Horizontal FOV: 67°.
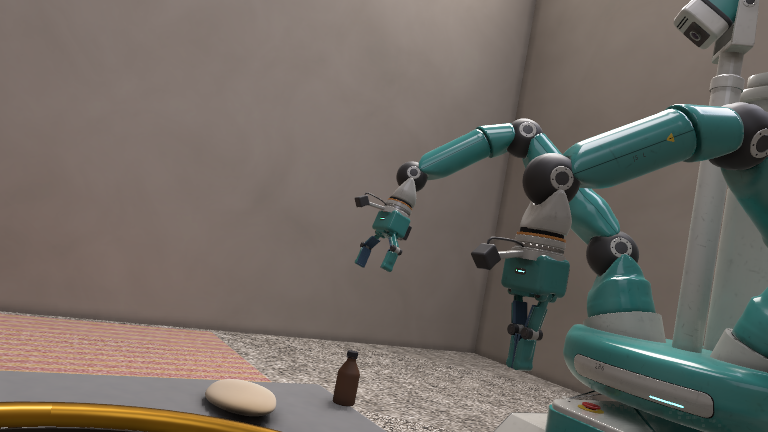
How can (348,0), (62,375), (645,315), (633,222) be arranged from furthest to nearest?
(348,0), (633,222), (62,375), (645,315)

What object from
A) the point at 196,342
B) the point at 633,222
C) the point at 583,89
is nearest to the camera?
the point at 196,342

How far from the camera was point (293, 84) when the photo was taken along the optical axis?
246.8cm

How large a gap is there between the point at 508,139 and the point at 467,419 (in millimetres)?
856

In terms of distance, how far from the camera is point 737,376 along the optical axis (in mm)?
911

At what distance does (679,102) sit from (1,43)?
2.504 m

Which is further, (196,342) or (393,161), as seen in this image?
(393,161)

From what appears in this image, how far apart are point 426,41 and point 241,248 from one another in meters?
1.335

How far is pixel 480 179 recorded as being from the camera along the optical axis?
3.028 m

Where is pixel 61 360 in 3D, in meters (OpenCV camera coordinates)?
(-0.836, 0.374, 1.498)

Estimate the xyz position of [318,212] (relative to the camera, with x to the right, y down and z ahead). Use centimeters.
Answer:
(-29.0, -1.5, 255.5)

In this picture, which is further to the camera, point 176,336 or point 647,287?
point 176,336

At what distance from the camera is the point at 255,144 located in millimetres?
2394

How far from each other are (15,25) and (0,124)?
0.338 m

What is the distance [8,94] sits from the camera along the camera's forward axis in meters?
1.945

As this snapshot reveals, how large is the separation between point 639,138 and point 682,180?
5.700 ft

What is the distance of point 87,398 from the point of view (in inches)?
44.53

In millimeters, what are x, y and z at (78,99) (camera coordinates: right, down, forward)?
(-1085, -414, 2053)

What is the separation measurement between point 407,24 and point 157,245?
151.6 centimetres

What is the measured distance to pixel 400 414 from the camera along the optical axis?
161.9 centimetres

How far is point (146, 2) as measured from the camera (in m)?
2.154

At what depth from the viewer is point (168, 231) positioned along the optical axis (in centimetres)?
223.1

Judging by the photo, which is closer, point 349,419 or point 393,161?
point 349,419
